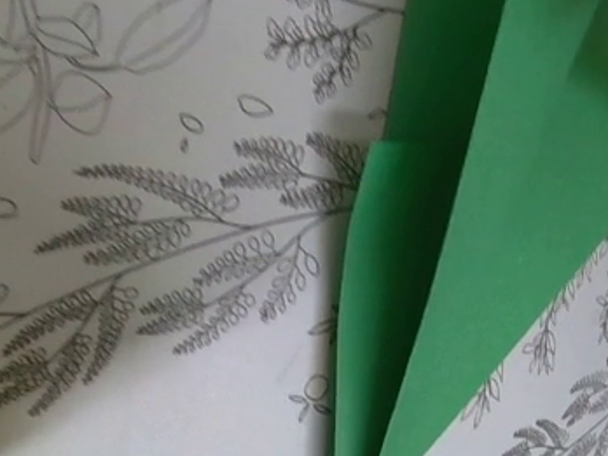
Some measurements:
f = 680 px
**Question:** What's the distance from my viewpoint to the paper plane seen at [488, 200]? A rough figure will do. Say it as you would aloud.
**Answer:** fourteen centimetres

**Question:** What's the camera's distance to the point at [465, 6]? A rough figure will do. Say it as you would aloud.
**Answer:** fifteen centimetres

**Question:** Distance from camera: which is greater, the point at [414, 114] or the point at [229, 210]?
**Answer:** the point at [414, 114]

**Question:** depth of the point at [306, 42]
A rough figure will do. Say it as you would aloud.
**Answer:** thirteen centimetres

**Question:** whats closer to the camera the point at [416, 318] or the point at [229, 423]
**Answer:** the point at [229, 423]

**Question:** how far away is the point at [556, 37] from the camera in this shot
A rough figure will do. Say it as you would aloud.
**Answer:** fifteen centimetres

